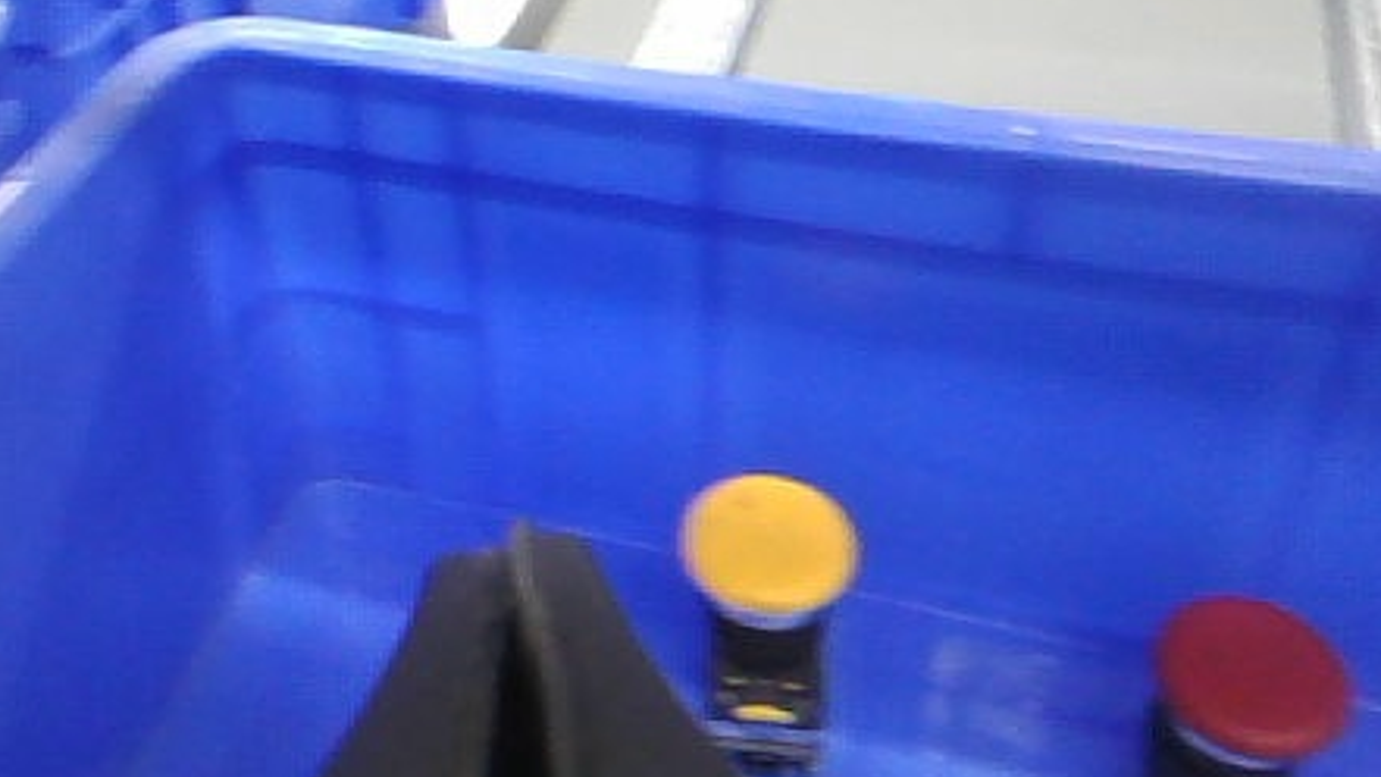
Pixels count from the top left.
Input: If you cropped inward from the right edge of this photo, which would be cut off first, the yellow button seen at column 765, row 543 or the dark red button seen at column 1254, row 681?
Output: the dark red button
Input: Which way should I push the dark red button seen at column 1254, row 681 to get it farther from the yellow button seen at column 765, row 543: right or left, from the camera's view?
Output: right
